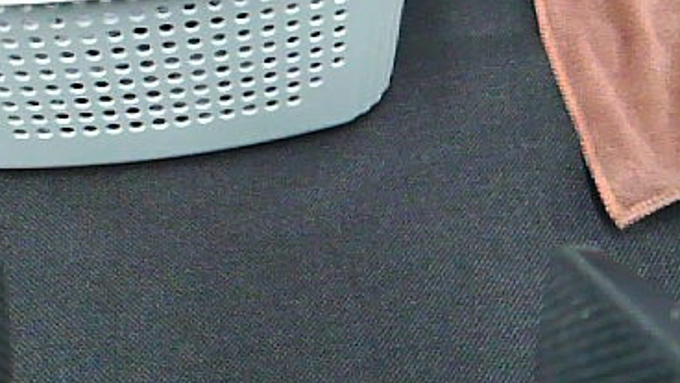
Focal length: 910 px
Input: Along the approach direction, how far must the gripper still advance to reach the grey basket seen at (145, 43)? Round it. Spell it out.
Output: Twenty-five centimetres.
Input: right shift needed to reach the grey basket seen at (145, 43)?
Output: No.
